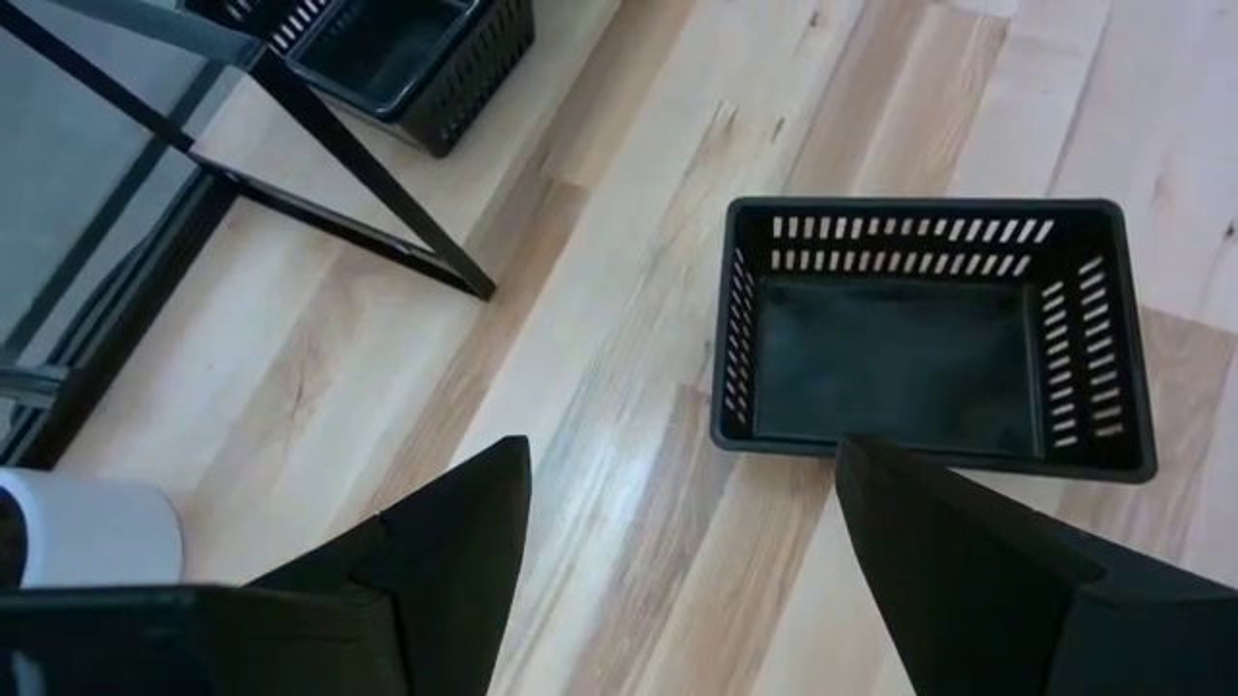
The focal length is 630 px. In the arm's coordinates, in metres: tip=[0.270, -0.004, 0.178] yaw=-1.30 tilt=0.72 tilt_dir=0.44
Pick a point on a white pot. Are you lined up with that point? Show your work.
White pot: at (101, 524)
Spot straight below the gripper: (712, 541)
Gap right in the image ≈ -0.289 m
Gap up in the image ≈ 0.008 m
Image right, in the arm's axes = (cos(yaw), sin(yaw)) = (cos(-1.30), sin(-1.30)) = (0.267, -0.964)
Image up, in the arm's axes = (-sin(yaw), cos(yaw)) = (0.964, 0.267)
Move = gap right · image right + gap up · image up = -0.289 · (0.267, -0.964) + 0.008 · (0.964, 0.267) = (-0.069, 0.281) m
New position = tip + move = (0.270, -0.004) + (-0.069, 0.281) = (0.201, 0.277) m
Length of the move = √((-0.069)² + 0.281²) = 0.289 m
Lined up (within 0.02 m)? 0.289 ≥ 0.02, so no
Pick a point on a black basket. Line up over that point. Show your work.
Black basket: at (931, 318)
Spot straight below the gripper: (712, 541)
Gap right in the image ≈ 0.111 m
Gap up in the image ≈ 0.102 m
Image right, in the arm's axes = (cos(yaw), sin(yaw)) = (cos(-1.30), sin(-1.30)) = (0.267, -0.964)
Image up, in the arm's axes = (-sin(yaw), cos(yaw)) = (0.964, 0.267)
Move = gap right · image right + gap up · image up = 0.111 · (0.267, -0.964) + 0.102 · (0.964, 0.267) = (0.128, -0.080) m
New position = tip + move = (0.270, -0.004) + (0.128, -0.080) = (0.398, -0.084) m
Length of the move = √(0.128² + (-0.080)²) = 0.151 m
Lined up to begin with (within 0.02 m)? 0.151 ≥ 0.02, so no
